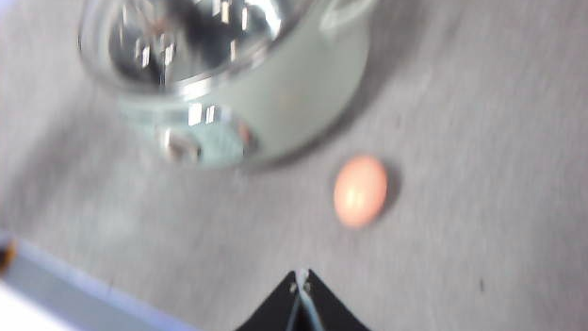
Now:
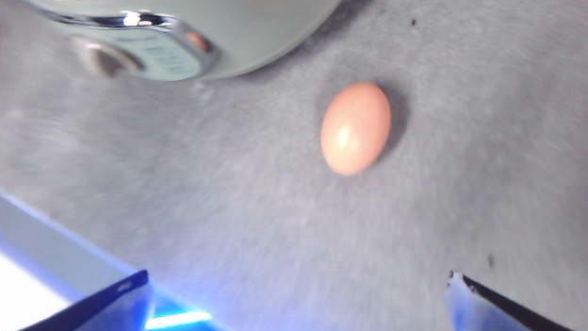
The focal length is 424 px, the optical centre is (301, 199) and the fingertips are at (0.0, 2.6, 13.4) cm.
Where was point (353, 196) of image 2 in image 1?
[363, 246]
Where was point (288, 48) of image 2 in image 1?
[307, 139]
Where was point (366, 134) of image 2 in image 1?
[368, 193]
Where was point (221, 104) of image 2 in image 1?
[256, 187]
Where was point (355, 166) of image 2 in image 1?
[362, 219]
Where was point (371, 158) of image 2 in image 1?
[374, 211]
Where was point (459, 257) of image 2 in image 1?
[454, 286]
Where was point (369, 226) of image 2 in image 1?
[378, 268]
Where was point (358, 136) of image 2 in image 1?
[362, 195]
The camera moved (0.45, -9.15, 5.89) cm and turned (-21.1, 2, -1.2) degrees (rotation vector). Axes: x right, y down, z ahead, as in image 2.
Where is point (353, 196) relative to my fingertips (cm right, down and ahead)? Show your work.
Same point in image 1: (363, 246)
Lens distortion: small
Without the rotation = (363, 246) rotated by (21.1, -2, 1.2) degrees = (350, 89)
Shift in y = 89 − 196 = -107 px
Pixels from centre = 89 − 199 = -110 px
Depth = (focal length × move down − pixels from centre × move ahead) / shift = (424 × (-9.15) − (-110) × 5.89) / (-107) = (-3879.6 − (-647.9)) / (-107) = -3231.7 / (-107) = 30.2 cm
Right of the camera = (x − centre x) × depth / focal length = (353 − 301) × 30.2 / 424 = 3.7 cm
Down from the camera = (y − centre y) × depth / focal length = (196 − 199) × 30.2 / 424 = -0.2 cm
From the fingertips = (right, down, depth) − fingertips = (3.7, -0.2, 30.2) − (0.0, 2.6, 13.4) = (3.7, -2.8, 16.8) cm
Between the fingers? no
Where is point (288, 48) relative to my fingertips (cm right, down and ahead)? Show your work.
Same point in image 1: (307, 139)
Lens distortion: small
Without the rotation = (307, 139) rotated by (21.1, -2, 1.2) degrees = (295, -38)
Shift in y = -38 − 48 = -86 px
Pixels from centre = -38 − 199 = -237 px
Depth = (focal length × move down − pixels from centre × move ahead) / shift = (424 × (-9.15) − (-237) × 5.89) / (-86) = (-3879.6 − (-1395.93)) / (-86) = -2483.67 / (-86) = 28.9 cm
Right of the camera = (x − centre x) × depth / focal length = (288 − 301) × 28.9 / 424 = -0.9 cm
Down from the camera = (y − centre y) × depth / focal length = (48 − 199) × 28.9 / 424 = -10.3 cm
From the fingertips = (right, down, depth) − fingertips = (-0.9, -10.3, 28.9) − (0.0, 2.6, 13.4) = (-0.9, -12.9, 15.5) cm
Between the fingers? no
